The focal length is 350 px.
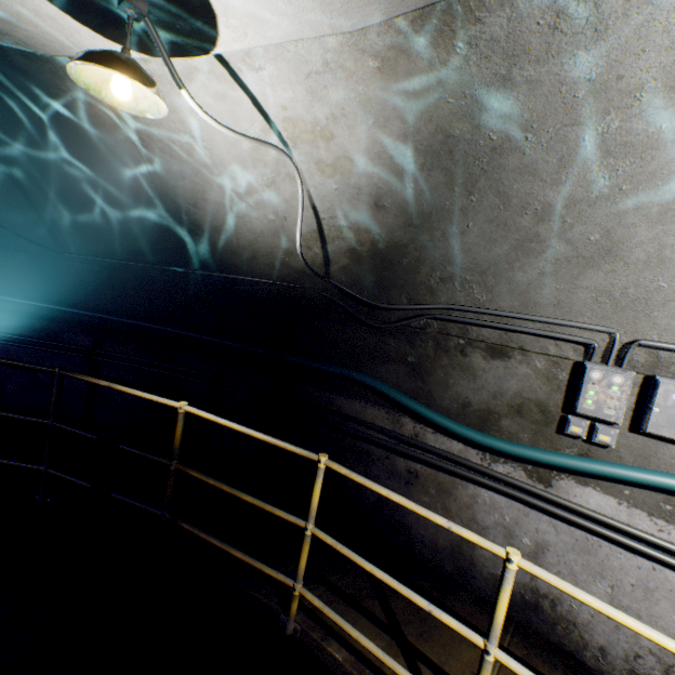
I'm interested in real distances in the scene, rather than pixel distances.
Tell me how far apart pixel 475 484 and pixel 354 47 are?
3.46 m

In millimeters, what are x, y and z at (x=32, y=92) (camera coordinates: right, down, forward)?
(-2764, -2227, 3143)

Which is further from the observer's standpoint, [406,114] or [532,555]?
[532,555]

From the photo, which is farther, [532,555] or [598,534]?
[532,555]

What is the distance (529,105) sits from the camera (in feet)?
6.46

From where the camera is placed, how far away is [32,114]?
3.35 meters

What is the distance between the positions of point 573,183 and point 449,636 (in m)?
3.35

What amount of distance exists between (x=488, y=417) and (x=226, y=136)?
3413 millimetres

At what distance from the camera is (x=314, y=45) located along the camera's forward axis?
2.11 m

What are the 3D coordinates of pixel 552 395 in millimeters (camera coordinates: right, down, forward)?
(1744, 468, 2807)

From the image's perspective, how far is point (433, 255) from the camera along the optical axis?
10.0 ft

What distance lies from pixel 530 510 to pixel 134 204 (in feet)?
16.6

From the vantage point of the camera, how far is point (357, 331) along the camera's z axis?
3.71 m

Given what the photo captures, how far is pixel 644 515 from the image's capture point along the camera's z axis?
2471 mm

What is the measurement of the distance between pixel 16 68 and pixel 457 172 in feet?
12.4

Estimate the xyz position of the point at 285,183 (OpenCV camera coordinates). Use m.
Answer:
(-0.49, -1.45, 3.25)

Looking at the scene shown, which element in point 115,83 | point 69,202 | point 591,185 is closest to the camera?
point 115,83

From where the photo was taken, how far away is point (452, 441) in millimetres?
3290

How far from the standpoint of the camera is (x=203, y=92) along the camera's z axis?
2730 mm

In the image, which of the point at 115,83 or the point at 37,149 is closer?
the point at 115,83

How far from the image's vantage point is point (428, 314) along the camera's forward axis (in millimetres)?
3209

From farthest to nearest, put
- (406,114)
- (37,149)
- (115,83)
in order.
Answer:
1. (37,149)
2. (406,114)
3. (115,83)

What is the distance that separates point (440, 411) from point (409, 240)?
5.40 feet
